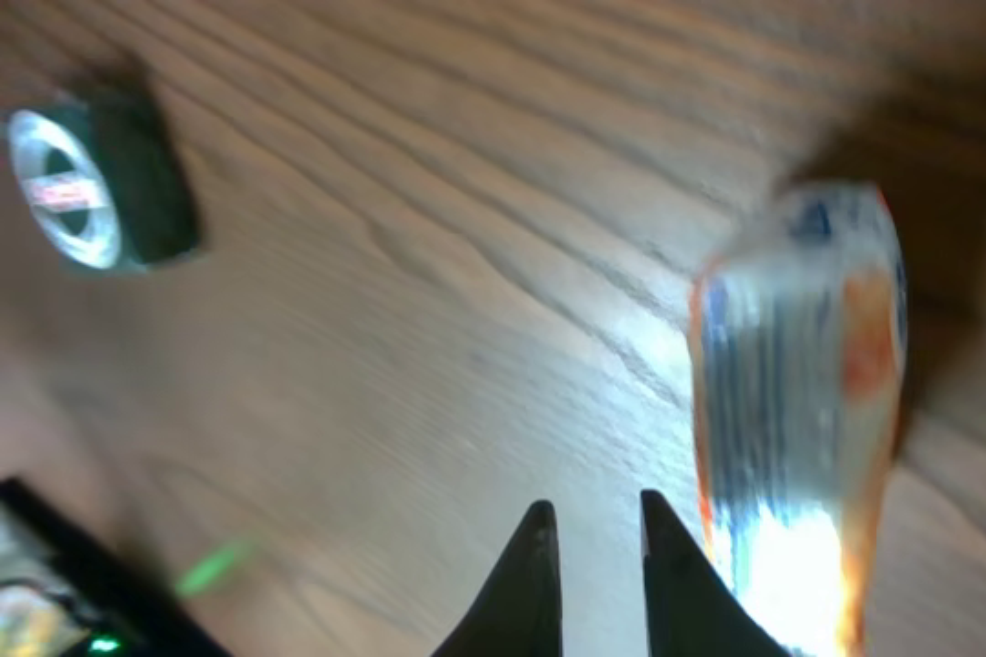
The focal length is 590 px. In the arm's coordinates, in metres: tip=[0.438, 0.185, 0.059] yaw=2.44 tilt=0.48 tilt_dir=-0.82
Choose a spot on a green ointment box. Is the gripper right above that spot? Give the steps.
Green ointment box: pixel (95, 165)
Going straight down, the gripper lands at: (702, 376)
Error right in the image ≈ -0.214 m
Error up in the image ≈ 0.044 m
Image right, in the arm's axes = (cos(yaw), sin(yaw)) = (cos(2.44), sin(2.44)) = (-0.764, 0.645)
Image up, in the arm's axes = (-sin(yaw), cos(yaw)) = (-0.645, -0.764)
Move = error right * image right + error up * image up = -0.214 * (-0.764, 0.645) + 0.044 * (-0.645, -0.764) = (0.135, -0.172) m
Goal = tip + move = (0.438, 0.185) + (0.135, -0.172) = (0.573, 0.013) m
Length of the move = sqrt(0.135^2 + (-0.172)^2) = 0.219 m
Lined up (within 0.02 m)? 0.219 >= 0.02, so no
